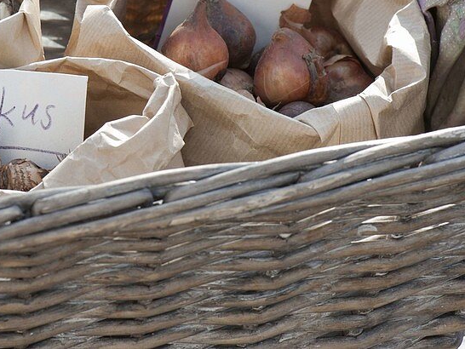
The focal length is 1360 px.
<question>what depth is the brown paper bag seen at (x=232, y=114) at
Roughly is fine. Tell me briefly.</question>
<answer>0.68m.</answer>
